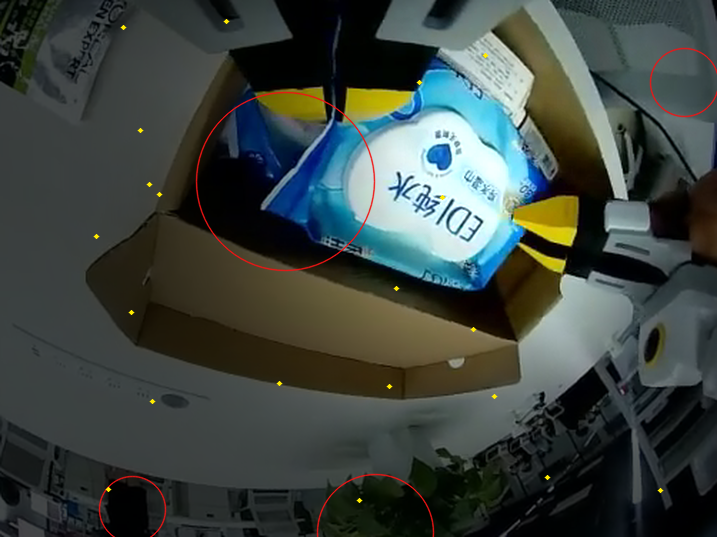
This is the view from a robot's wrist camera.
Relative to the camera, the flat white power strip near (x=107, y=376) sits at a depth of 25.8 cm.
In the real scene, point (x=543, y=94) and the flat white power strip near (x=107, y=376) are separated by 50.2 cm, point to point.
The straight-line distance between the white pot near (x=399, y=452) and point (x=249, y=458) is 30.9 cm.
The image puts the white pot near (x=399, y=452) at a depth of 52.9 cm.
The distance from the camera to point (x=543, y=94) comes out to 13.5 cm.
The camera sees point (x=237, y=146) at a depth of 12.6 cm.
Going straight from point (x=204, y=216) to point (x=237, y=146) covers 4.2 cm.
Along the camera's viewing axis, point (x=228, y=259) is 12.2 cm out.
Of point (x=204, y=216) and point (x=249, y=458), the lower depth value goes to point (x=204, y=216).
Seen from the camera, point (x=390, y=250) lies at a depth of 15.7 cm.
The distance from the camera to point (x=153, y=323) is 19.6 cm.
